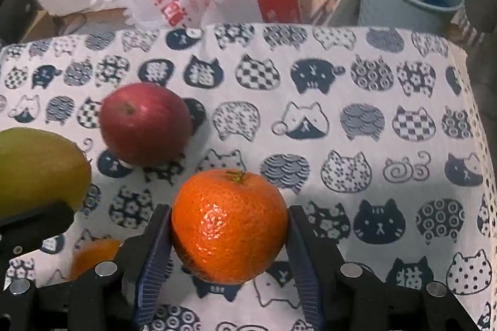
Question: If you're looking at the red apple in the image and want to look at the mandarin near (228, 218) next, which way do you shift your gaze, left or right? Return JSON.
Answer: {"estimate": "right"}

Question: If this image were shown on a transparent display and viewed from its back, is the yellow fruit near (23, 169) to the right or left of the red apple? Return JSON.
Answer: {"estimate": "right"}

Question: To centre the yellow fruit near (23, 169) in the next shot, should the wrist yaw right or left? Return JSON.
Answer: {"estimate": "left"}

